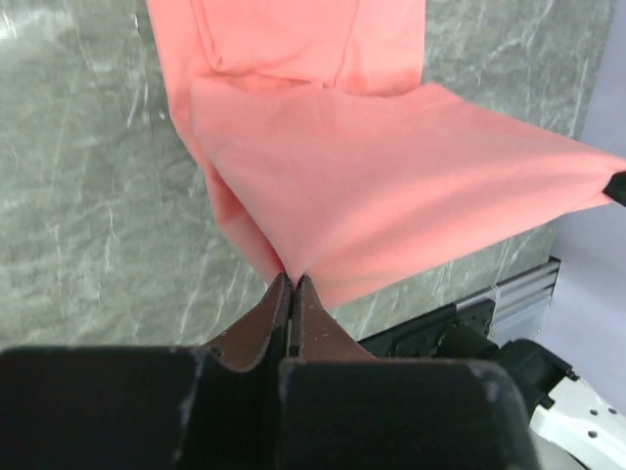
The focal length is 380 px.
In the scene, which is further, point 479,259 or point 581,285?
point 581,285

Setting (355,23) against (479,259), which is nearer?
(355,23)

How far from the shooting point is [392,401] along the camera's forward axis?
3.1 centimetres

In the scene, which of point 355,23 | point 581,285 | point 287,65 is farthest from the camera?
point 581,285

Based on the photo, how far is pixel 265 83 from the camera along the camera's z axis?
0.910ft

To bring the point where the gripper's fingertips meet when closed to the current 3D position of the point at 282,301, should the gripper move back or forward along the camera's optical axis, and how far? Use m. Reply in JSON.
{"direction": "back", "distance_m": 0.037}

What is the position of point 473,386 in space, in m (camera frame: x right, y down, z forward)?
(0.013, 0.012, 0.031)

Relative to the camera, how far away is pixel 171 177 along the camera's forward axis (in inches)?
10.74

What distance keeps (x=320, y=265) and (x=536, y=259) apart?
0.587 m

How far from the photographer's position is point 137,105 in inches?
9.69

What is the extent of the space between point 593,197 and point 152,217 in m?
0.289

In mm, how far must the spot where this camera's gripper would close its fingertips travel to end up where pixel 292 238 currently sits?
18

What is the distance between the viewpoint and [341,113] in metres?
0.286

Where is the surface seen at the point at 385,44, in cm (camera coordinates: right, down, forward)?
(6.3, -16.4, 32.4)

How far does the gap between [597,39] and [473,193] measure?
0.483 m

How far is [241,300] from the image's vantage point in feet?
1.110

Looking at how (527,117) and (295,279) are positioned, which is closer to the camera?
(295,279)

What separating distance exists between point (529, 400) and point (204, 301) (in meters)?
0.339

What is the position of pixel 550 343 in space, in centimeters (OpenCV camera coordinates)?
(44.9, 19.8, 71.2)

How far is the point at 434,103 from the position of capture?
0.317m

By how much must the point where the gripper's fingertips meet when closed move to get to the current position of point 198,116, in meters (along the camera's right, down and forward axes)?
(-0.067, -0.095, 0.095)

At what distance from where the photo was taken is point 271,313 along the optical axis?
0.100m

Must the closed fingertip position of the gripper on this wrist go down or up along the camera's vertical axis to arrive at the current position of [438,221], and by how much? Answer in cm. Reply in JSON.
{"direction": "up", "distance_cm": 2.5}

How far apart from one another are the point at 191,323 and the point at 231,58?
0.208 meters

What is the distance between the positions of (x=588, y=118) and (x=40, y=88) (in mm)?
677

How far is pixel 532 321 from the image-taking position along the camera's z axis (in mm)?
683

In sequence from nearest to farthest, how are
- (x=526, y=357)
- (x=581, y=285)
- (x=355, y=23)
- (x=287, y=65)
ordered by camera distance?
(x=287, y=65) → (x=355, y=23) → (x=526, y=357) → (x=581, y=285)
